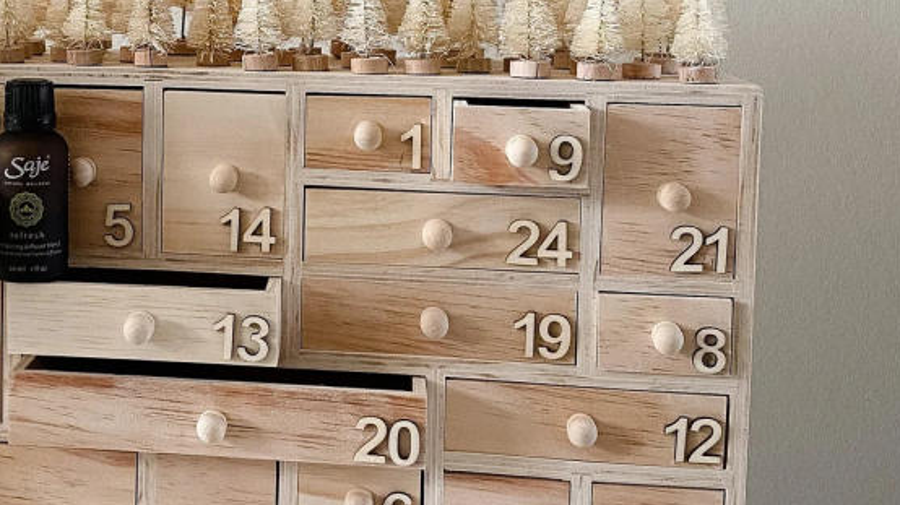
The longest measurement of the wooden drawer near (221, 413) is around 0.184 m.
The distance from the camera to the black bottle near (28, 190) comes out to 0.913 m.
